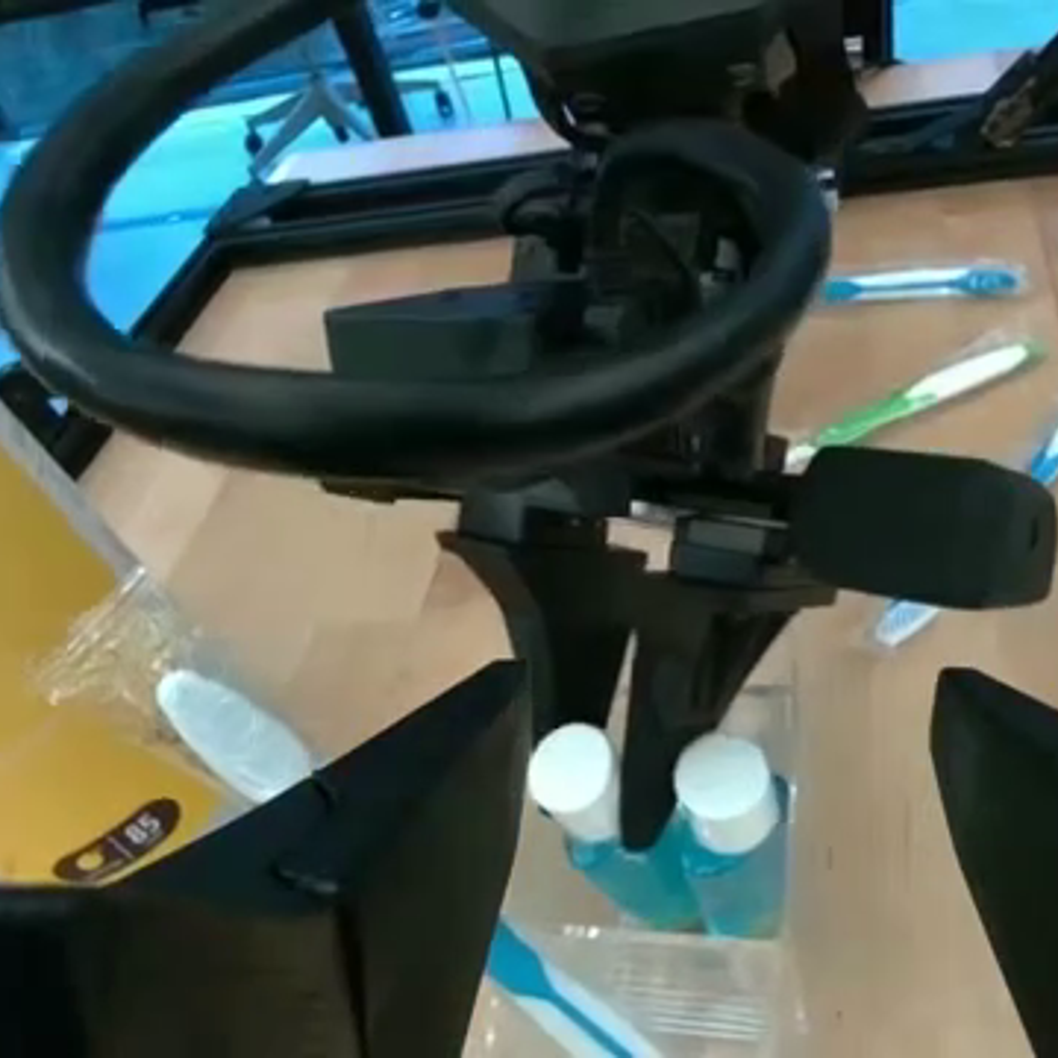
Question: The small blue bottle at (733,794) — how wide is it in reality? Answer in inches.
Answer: About 0.9 in across.

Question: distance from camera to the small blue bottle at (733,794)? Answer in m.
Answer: Maybe 0.221 m.

